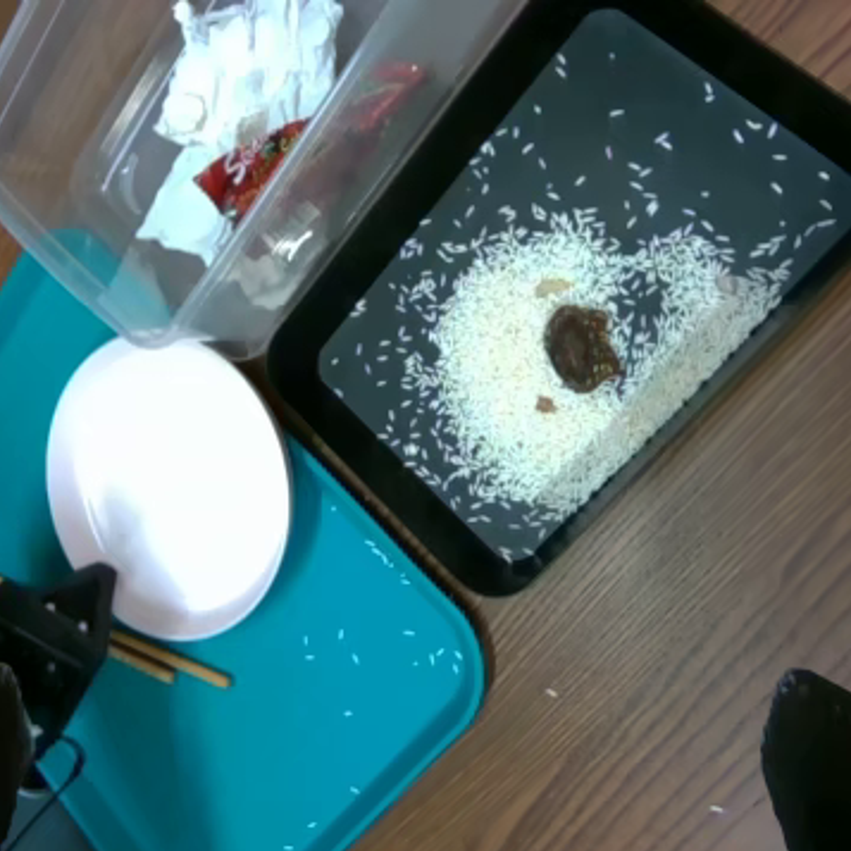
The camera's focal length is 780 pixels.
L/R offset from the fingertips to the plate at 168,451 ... Left: 0.143m
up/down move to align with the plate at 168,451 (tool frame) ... Down: 0.145m
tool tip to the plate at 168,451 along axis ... 0.363m
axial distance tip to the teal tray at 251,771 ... 0.273m
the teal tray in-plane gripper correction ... Left: 0.089m / down: 0.321m
